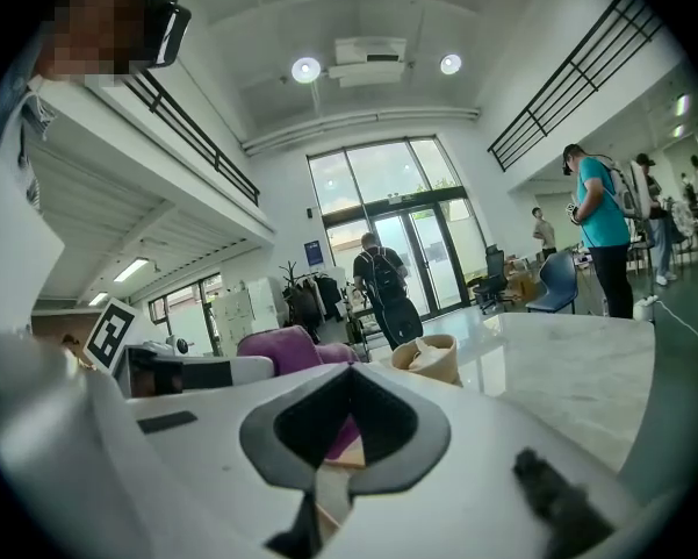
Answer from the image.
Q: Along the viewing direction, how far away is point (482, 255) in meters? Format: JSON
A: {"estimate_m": 3.31}
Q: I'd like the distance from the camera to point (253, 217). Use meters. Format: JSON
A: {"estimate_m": 2.54}
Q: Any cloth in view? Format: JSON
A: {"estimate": true}
